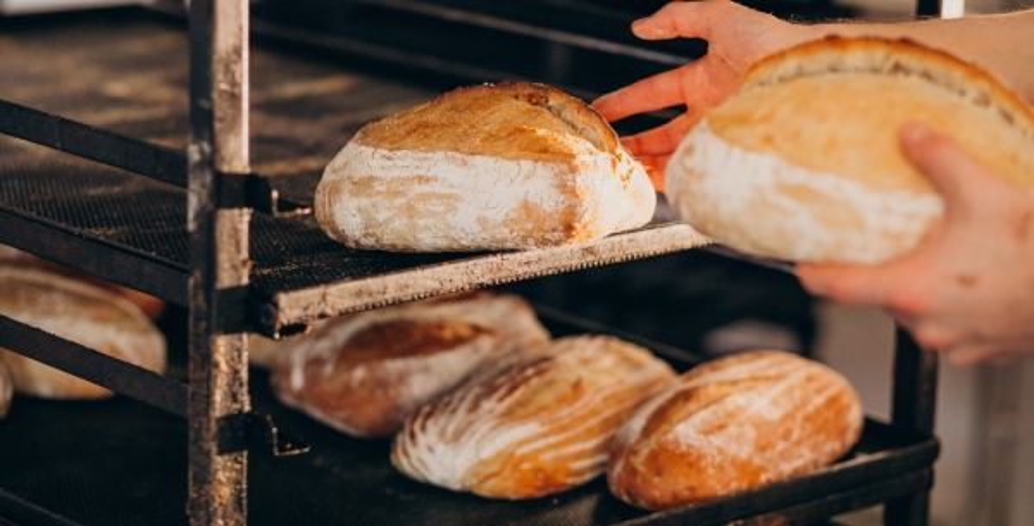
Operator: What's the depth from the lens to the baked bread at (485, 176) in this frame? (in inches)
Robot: 62.3
